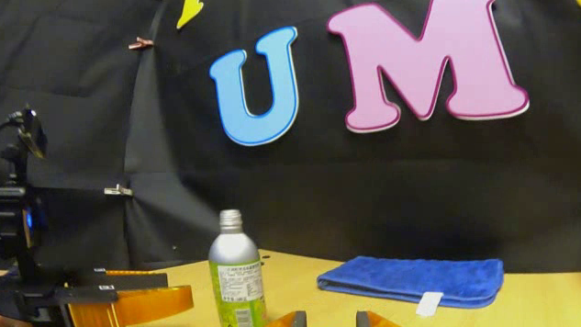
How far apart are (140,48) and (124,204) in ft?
3.037

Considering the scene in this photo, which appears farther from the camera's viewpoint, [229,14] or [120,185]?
[120,185]

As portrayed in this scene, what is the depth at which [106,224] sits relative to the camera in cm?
111.1

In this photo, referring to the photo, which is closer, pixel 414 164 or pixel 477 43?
pixel 477 43

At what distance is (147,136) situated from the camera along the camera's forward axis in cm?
127.1

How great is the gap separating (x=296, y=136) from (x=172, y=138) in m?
0.690

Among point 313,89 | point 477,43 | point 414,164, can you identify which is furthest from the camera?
point 313,89

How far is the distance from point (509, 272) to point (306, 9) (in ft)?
2.858

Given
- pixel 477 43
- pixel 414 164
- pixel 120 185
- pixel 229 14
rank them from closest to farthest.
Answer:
pixel 477 43 → pixel 414 164 → pixel 229 14 → pixel 120 185

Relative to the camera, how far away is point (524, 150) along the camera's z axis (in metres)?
0.409

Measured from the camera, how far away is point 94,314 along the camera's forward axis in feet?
0.619

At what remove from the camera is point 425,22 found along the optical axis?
0.492 m

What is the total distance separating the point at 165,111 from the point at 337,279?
1087mm

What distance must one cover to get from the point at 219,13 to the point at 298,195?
81.4 centimetres

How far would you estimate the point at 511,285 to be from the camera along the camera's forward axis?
0.392 m

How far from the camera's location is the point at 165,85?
1231 millimetres

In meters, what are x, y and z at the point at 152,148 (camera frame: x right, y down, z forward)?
(-0.638, -0.090, 1.262)

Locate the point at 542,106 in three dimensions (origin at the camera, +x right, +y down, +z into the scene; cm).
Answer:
(43.0, -12.9, 36.7)

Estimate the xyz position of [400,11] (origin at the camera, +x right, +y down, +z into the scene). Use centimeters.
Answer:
(22.0, -37.8, 52.6)

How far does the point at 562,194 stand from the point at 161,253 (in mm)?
1389

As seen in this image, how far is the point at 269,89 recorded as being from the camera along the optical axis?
0.804 m

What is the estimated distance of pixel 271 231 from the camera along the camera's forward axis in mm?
880

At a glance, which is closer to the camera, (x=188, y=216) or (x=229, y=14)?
(x=229, y=14)
